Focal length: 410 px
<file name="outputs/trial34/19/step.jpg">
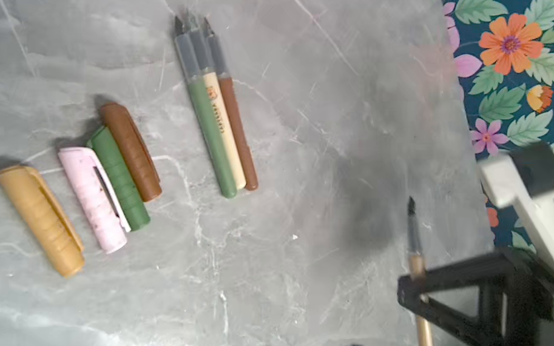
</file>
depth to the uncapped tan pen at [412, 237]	38.6 cm
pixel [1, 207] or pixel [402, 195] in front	pixel [1, 207]
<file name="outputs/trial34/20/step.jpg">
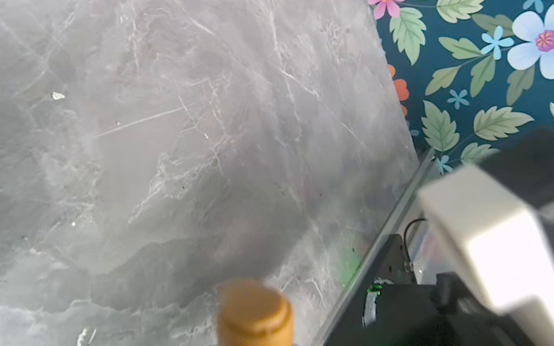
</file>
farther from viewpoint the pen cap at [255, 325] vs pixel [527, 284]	pixel [527, 284]
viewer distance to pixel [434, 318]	18.7 cm
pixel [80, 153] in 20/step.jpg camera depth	20.6 cm
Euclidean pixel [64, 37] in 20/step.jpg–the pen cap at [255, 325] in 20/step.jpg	20.1 cm
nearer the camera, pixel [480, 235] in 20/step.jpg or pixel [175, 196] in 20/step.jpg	pixel [480, 235] in 20/step.jpg
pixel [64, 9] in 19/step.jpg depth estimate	21.9 cm
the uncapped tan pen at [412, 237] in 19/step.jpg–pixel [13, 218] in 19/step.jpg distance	31.8 cm
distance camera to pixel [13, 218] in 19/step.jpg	19.6 cm
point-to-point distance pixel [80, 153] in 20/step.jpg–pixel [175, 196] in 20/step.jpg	6.3 cm
